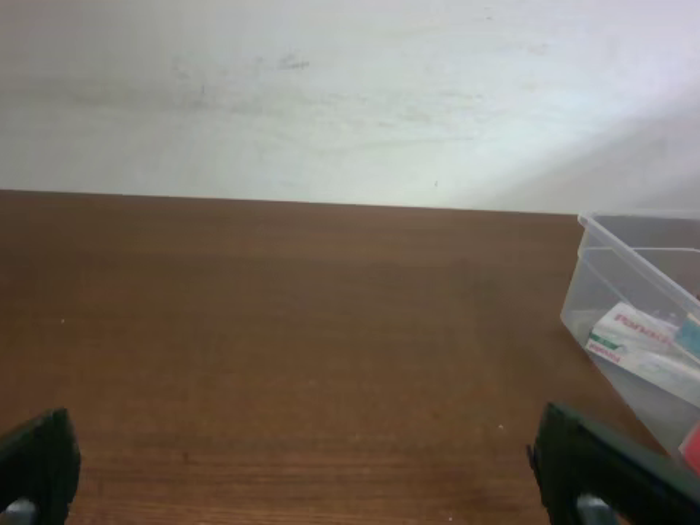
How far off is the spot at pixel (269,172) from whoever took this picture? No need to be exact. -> 61 cm.
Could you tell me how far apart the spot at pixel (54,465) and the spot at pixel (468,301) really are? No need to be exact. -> 40 cm.
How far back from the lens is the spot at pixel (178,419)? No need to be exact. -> 30 cm.
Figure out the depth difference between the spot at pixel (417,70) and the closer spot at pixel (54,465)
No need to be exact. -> 47 cm.
